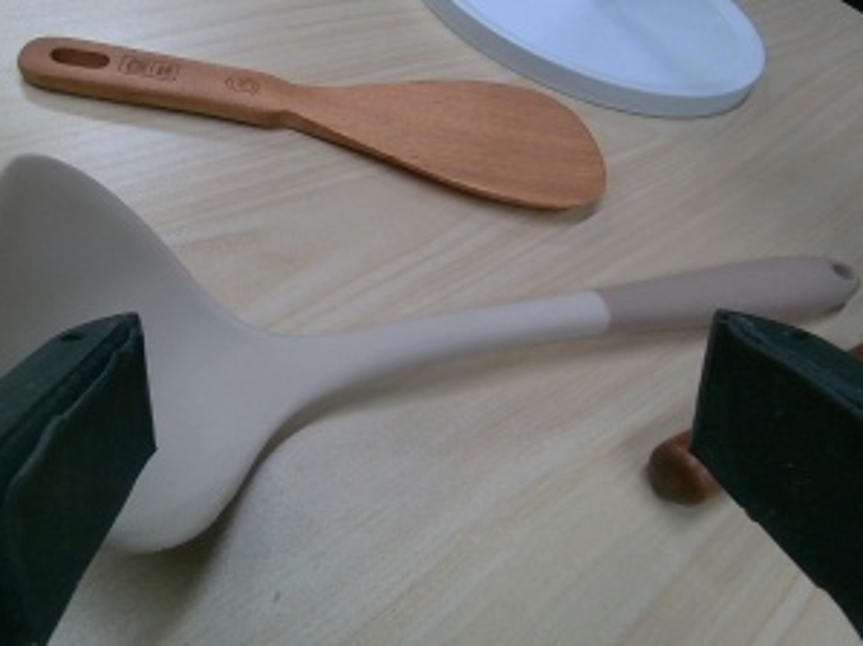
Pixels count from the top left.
(1) Tell me the distance between the spoon located at <70, 263> and the handle located at <82, 67>. Report lengths in cm. Leave out the unit.
Solution: 12.3
(2) Longest side of the handle located at <82, 67> — how long? Report lengths in cm. Leave out the unit.
Solution: 9.6
(3) Can you tell how far the handle located at <82, 67> is from the camera? Report lengths in cm. Leave out the unit.
Solution: 22.6
